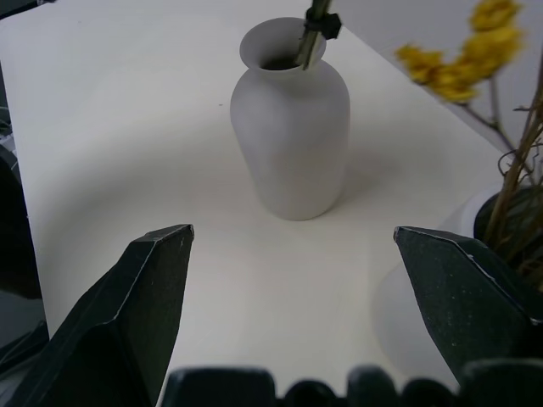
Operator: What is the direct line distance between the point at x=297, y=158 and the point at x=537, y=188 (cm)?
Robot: 12.6
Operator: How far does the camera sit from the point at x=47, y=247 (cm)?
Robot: 29.3
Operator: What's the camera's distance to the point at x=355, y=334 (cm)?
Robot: 23.1
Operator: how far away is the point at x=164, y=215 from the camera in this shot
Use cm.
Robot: 29.7
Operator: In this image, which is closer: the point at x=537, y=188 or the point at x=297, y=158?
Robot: point at x=537, y=188
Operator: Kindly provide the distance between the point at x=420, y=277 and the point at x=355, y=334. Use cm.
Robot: 16.0
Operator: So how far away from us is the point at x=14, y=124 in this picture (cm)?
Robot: 38.0
